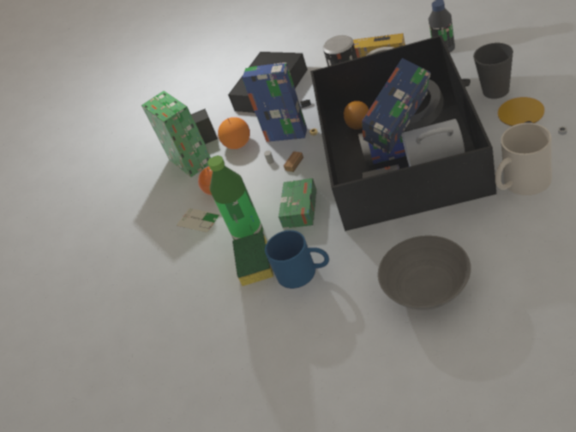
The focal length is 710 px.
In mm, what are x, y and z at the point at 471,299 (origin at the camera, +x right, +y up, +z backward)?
(312, -142, -1211)

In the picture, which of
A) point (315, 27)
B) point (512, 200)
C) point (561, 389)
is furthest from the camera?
point (315, 27)

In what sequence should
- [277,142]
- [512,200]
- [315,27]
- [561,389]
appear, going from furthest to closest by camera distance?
[315,27], [277,142], [512,200], [561,389]

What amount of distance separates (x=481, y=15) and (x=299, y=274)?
0.912 meters

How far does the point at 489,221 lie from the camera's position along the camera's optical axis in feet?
4.327

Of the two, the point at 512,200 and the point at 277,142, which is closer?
the point at 512,200

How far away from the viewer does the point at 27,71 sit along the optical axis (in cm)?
224.4

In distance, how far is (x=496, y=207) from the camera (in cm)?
133.7

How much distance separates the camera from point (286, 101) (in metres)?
1.567

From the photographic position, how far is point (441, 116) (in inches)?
61.35

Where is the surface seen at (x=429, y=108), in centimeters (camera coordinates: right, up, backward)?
(28.3, 21.5, -141.8)

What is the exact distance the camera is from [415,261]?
128.3cm

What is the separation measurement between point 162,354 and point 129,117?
812 millimetres

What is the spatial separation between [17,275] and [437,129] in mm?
955

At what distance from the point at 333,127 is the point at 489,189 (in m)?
0.424

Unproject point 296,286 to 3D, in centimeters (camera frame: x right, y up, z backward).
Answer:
(1.5, -13.2, -132.8)

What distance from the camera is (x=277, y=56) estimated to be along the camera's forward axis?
181.3 cm

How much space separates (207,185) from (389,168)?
15.49 inches

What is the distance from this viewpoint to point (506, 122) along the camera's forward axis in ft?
4.883

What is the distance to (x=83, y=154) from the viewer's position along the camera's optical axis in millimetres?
1834

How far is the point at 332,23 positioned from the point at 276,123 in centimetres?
48.8

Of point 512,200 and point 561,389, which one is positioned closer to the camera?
point 561,389
